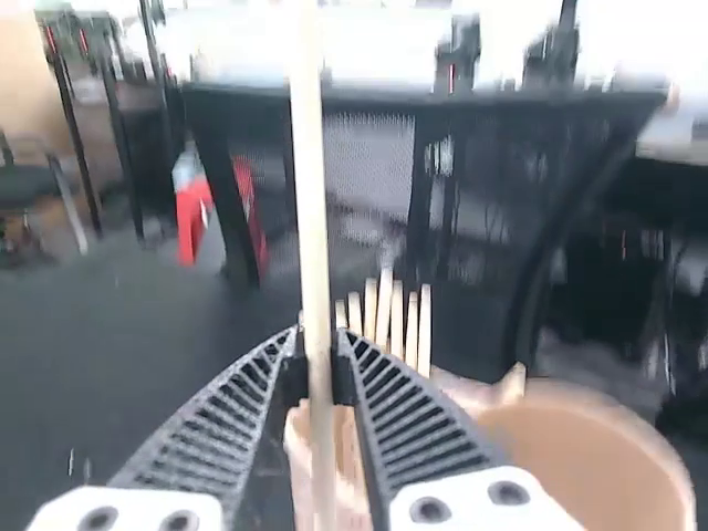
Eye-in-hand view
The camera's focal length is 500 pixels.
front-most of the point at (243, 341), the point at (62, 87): The point at (243, 341).
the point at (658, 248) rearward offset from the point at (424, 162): 107 cm.
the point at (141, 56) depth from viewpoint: 199 cm.
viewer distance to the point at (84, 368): 45 cm.
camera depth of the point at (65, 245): 212 cm.
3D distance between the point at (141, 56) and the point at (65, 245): 83 cm.
